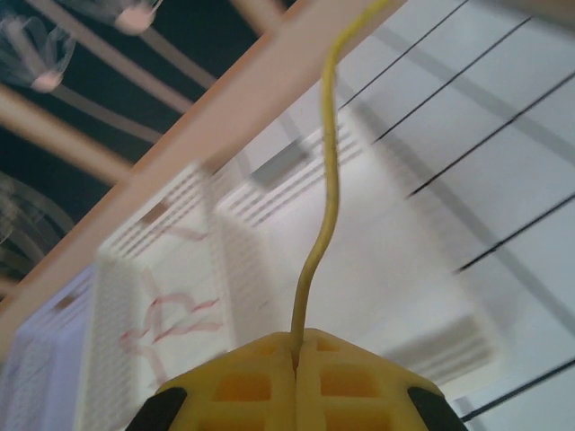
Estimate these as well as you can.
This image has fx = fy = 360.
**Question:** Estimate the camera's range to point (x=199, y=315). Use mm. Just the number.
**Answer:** 499

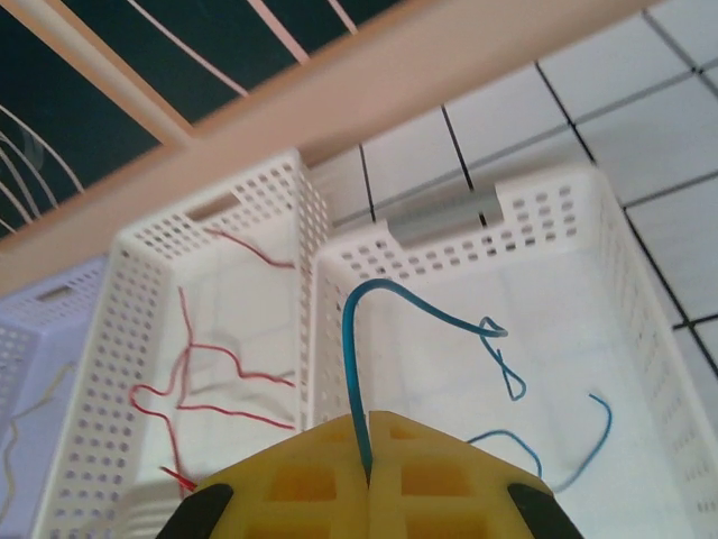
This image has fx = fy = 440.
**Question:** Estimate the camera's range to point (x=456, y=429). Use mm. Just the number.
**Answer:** 317

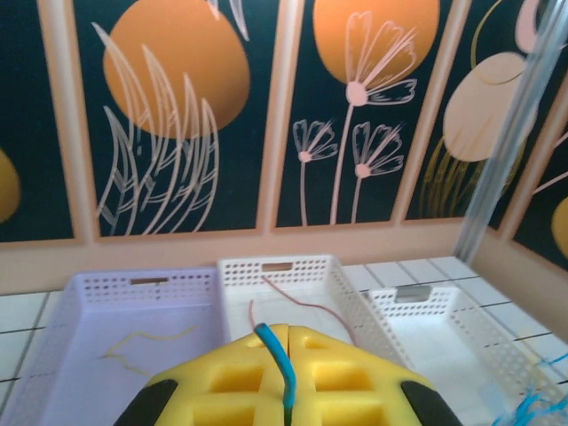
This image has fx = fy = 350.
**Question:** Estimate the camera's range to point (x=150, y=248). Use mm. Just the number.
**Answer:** 704

